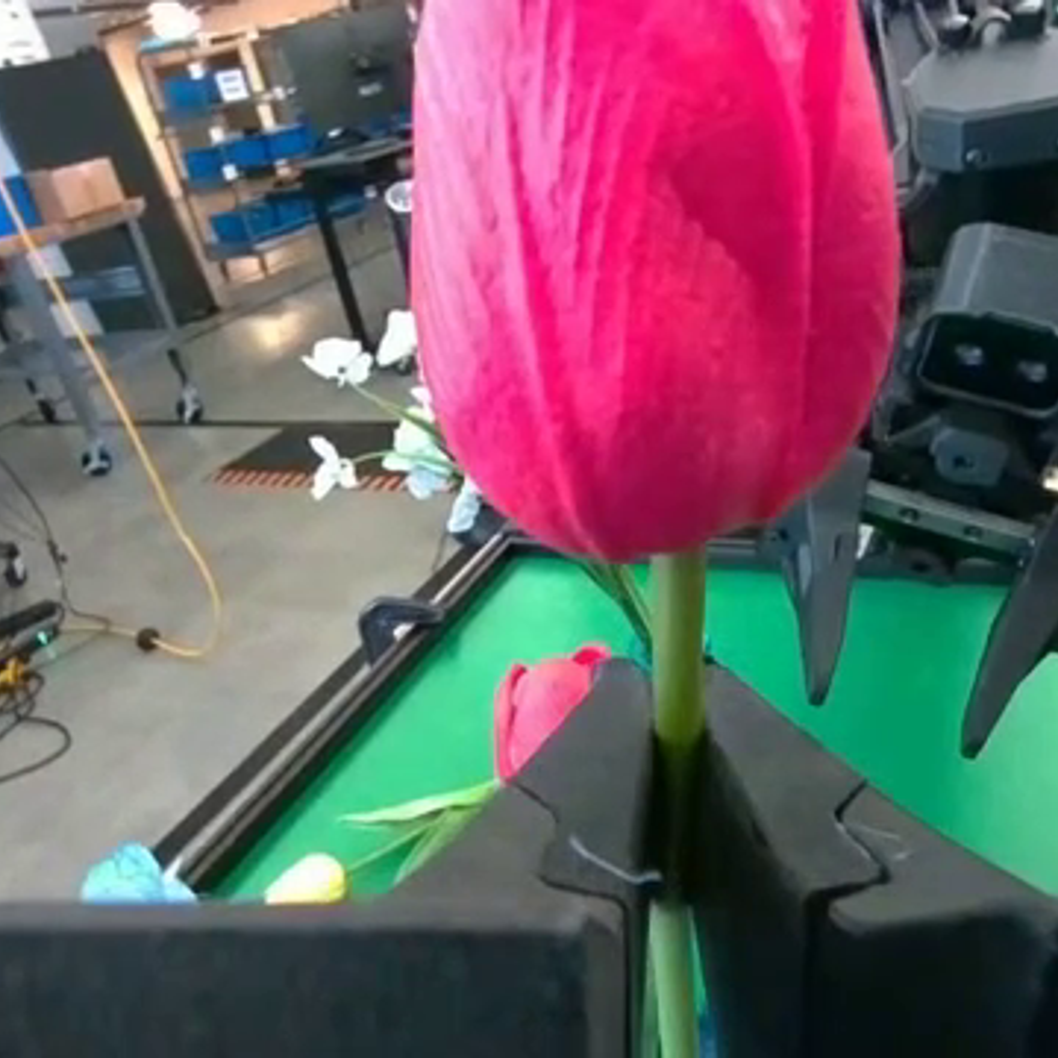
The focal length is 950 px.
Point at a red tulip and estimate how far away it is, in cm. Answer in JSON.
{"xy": [653, 265], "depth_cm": 7.3}
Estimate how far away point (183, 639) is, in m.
2.705
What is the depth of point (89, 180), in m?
3.747
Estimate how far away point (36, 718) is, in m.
2.466
